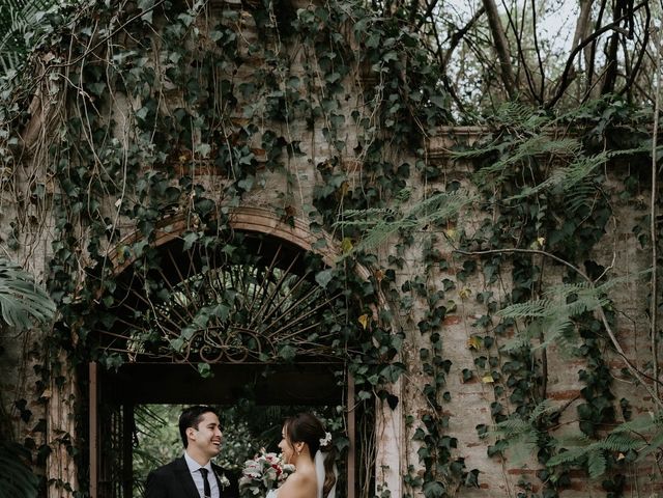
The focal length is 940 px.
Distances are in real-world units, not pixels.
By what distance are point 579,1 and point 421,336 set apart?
5.21m

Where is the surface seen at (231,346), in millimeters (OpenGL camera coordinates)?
(-685, -664, -6441)

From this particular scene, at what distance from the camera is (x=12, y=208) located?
657cm

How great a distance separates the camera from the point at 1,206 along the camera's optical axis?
6574mm

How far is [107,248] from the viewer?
21.3ft

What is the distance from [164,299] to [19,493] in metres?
1.55

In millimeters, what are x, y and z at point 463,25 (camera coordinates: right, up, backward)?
(1568, 2651, -11156)

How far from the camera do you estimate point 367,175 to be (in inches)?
256

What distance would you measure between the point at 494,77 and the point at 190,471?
22.0 feet

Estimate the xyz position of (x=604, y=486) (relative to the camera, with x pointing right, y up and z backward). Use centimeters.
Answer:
(178, -154, -611)

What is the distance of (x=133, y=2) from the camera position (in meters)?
6.57

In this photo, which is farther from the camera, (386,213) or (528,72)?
(528,72)

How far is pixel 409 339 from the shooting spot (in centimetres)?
637

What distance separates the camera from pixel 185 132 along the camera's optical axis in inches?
257

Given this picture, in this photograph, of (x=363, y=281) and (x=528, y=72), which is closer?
(x=363, y=281)

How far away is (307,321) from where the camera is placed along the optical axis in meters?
7.11

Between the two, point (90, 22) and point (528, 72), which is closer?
point (90, 22)

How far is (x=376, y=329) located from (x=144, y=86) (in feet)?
7.60

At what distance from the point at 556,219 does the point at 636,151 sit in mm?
676

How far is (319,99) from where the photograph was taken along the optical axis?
657 centimetres

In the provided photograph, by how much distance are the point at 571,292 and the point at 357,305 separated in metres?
1.45
